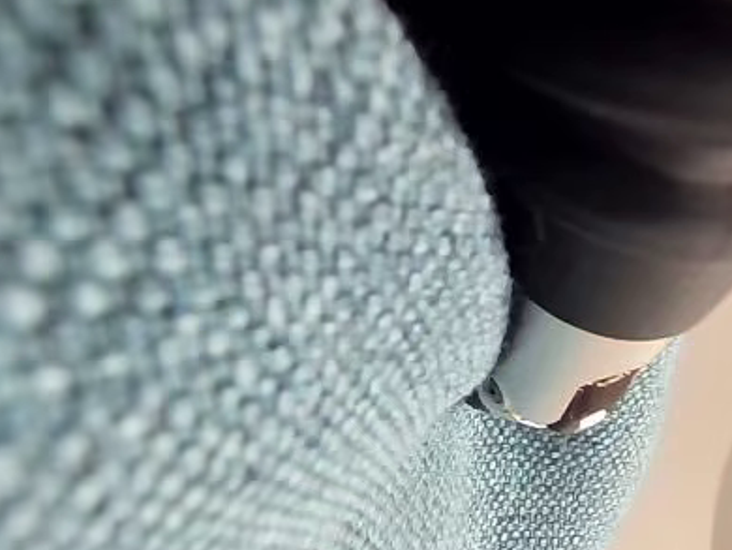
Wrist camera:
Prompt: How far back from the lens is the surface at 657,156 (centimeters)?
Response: Close to 6.3 centimeters.

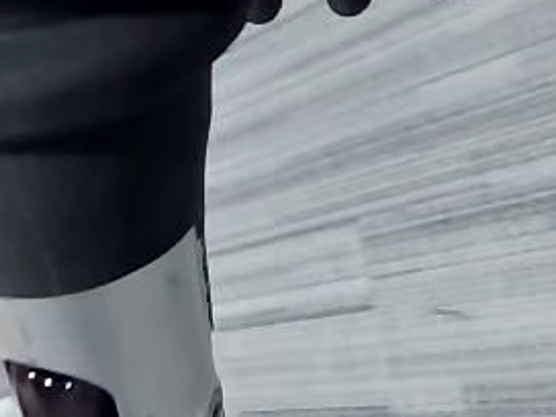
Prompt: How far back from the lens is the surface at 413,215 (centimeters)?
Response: Close to 69.0 centimeters.

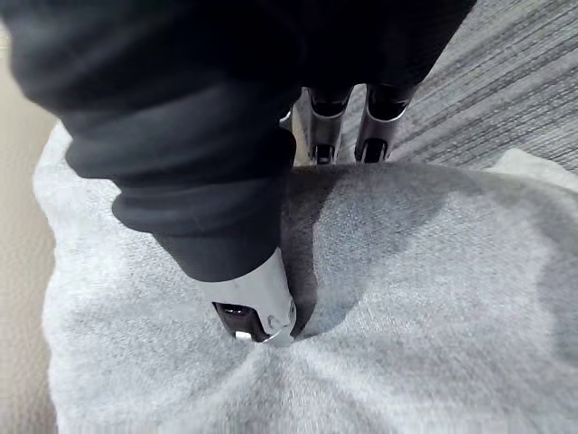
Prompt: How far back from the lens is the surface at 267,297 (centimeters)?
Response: Close to 8.4 centimeters.

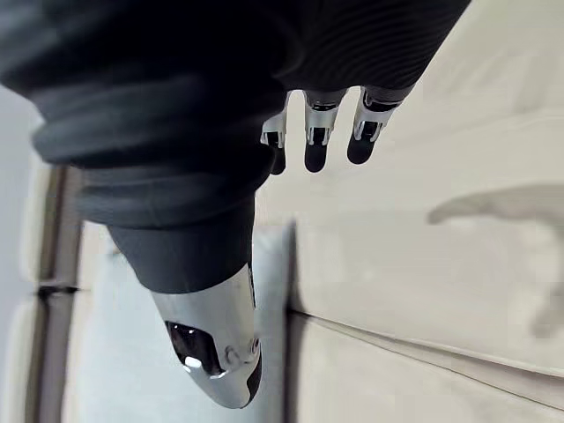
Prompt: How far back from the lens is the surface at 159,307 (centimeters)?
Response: Close to 7.0 centimeters.

